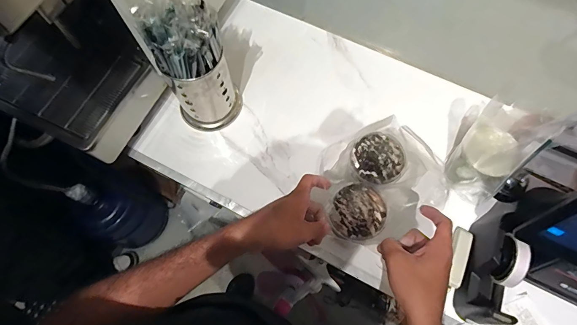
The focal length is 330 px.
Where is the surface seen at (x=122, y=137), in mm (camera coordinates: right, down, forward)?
(-321, -48, 641)

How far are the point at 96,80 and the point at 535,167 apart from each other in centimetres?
87.9

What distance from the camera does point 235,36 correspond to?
0.798m

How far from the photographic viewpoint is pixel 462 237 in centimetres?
60.9

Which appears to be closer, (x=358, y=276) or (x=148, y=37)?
(x=148, y=37)

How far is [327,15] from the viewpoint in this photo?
1870 millimetres

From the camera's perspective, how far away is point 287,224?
39.7 cm

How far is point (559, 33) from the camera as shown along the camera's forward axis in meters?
1.605

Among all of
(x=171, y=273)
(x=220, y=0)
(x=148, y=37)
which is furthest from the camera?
(x=220, y=0)

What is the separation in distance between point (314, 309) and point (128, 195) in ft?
2.610

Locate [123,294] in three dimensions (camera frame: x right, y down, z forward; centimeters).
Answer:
(-18.0, 14.5, 36.3)

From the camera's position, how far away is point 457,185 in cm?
66.8

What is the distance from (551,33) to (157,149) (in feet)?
6.215

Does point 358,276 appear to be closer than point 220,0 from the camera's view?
Yes

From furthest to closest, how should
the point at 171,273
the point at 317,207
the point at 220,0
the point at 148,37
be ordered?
the point at 220,0, the point at 148,37, the point at 317,207, the point at 171,273

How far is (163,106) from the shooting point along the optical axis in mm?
722

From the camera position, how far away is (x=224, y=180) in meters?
0.684

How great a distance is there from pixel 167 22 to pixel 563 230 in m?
0.609

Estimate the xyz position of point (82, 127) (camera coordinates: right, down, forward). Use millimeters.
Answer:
(-374, -64, 604)

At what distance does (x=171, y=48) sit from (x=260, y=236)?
312 millimetres

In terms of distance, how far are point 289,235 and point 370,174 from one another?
0.670 ft

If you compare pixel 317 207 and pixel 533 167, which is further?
pixel 533 167

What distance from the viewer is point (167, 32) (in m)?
0.493
